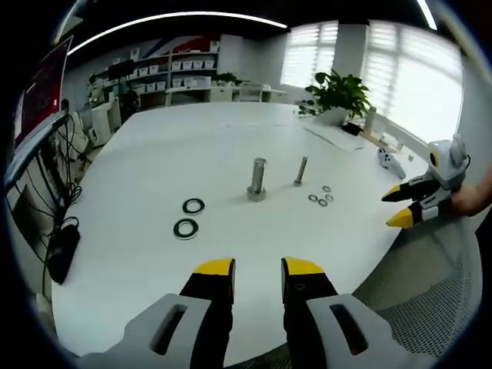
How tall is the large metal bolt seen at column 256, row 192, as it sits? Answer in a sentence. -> It's 0.067 meters tall.
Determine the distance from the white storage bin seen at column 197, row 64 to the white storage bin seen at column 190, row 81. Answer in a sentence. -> They're about 0.569 meters apart.
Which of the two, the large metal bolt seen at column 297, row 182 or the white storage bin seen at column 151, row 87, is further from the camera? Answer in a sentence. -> The white storage bin is more distant.
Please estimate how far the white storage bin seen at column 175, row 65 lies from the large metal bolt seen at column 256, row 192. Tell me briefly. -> Straight line: 5.044 meters.
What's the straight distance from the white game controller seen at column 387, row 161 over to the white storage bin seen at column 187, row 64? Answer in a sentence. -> It's about 5.048 meters.
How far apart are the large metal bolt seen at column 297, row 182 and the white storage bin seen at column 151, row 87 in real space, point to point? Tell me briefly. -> About 5.017 meters apart.
